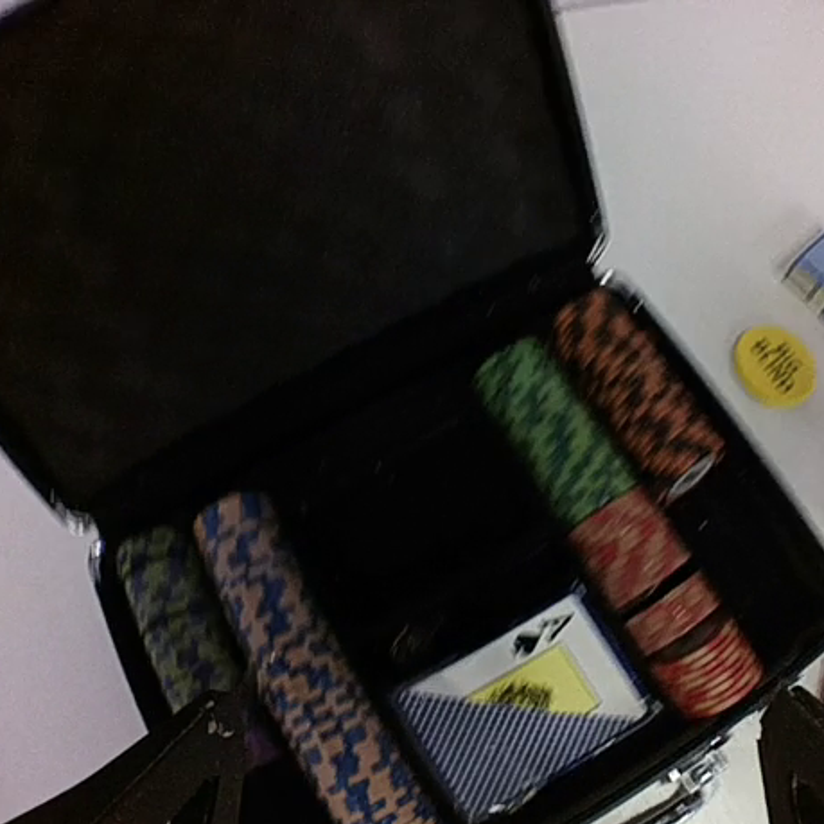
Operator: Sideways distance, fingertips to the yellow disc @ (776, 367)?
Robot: Should be 15.0 centimeters to the right.
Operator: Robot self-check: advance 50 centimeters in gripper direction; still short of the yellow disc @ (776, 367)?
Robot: No.
